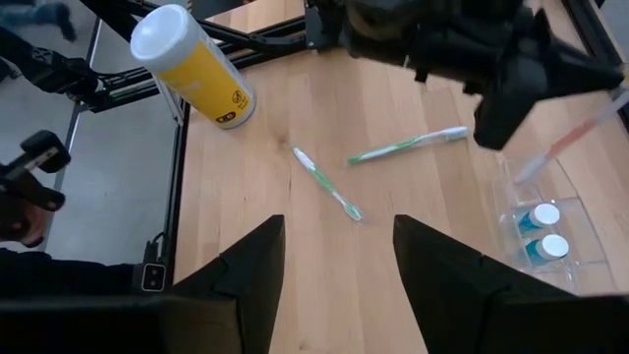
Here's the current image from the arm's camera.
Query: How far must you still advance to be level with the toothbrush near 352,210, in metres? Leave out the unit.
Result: 0.35
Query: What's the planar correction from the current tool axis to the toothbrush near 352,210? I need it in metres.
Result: 0.05 right / 0.17 down
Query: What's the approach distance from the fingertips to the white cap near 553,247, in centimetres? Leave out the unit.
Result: 18
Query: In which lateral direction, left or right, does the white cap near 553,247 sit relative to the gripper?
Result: right
